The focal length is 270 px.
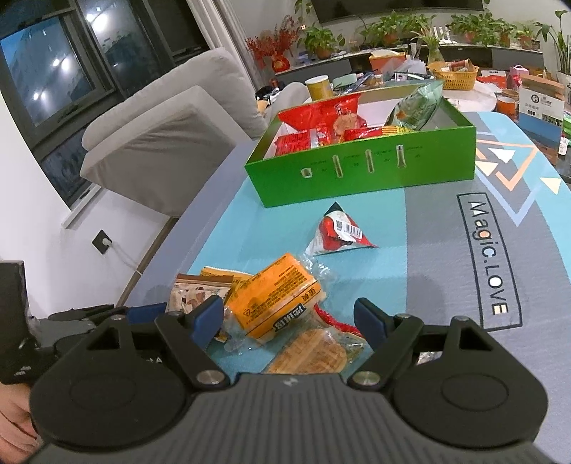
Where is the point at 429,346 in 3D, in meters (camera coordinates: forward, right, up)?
(0.080, 0.050, -0.039)

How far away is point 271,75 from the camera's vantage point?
2.149m

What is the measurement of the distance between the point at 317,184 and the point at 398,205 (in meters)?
0.097

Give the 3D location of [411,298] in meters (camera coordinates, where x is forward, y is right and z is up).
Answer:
(0.193, 0.098, -0.049)

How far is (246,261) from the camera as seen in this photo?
0.955 feet

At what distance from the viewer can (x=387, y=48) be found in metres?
1.692

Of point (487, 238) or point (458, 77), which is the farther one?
point (458, 77)

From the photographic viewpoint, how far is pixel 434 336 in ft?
0.256

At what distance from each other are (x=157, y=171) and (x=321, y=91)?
59.8 cm

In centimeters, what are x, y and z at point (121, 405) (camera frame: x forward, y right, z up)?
(3.9, -3.5, -3.5)

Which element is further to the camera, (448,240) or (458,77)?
(458,77)

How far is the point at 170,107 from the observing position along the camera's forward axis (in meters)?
0.489

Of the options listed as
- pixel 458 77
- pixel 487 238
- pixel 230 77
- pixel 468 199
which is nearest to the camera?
pixel 487 238

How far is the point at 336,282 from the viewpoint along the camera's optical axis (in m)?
0.231

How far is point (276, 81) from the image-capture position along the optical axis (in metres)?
2.123

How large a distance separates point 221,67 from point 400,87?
40.2cm

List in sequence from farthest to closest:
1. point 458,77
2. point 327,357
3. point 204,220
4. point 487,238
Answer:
point 458,77 → point 204,220 → point 487,238 → point 327,357

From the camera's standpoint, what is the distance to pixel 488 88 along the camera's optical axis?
0.648m

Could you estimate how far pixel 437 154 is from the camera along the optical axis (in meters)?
0.247

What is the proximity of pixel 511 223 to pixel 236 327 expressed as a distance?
28.8 centimetres

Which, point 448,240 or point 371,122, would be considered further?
point 371,122

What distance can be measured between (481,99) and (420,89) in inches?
25.22

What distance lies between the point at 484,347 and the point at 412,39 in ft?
8.186
